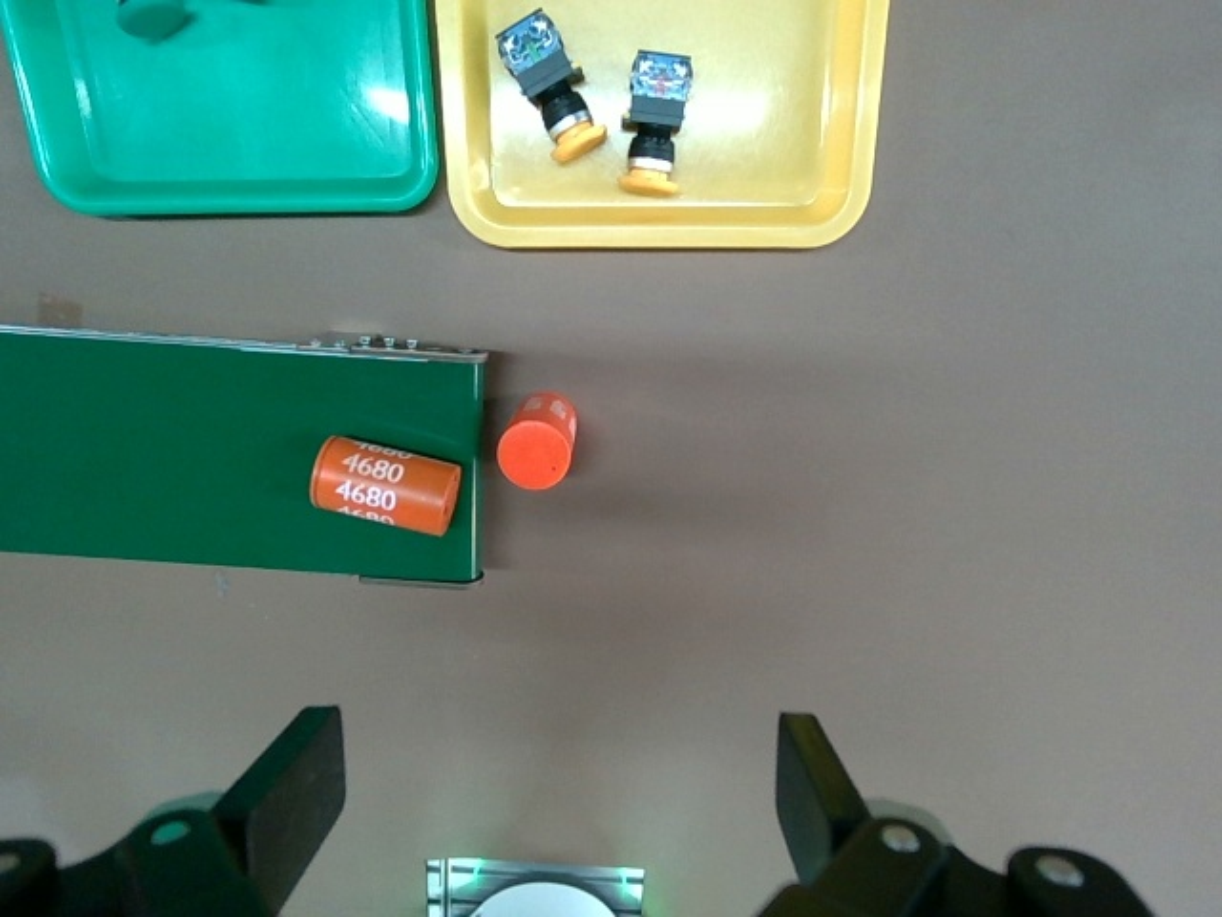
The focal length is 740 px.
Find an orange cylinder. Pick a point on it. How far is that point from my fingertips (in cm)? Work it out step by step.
Where the fingertips would meet: pixel (567, 730), depth ~ 16.4 cm
Orange cylinder: pixel (371, 482), depth ~ 45.3 cm
Forward = object depth - fingertip depth = 45.3 - 16.4 = 28.9 cm
Right of the fingertips ~ -13.9 cm
Down from the fingertips ~ -4.7 cm
Total distance = sqrt(forward**2 + right**2 + down**2) = sqrt(28.9**2 + (-13.9)**2 + (-4.7)**2) = 32.4 cm
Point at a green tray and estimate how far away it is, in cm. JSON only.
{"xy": [149, 447], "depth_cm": 46.9}
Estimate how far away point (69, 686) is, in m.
0.609
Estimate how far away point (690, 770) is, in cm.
63.1
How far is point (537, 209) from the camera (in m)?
0.487
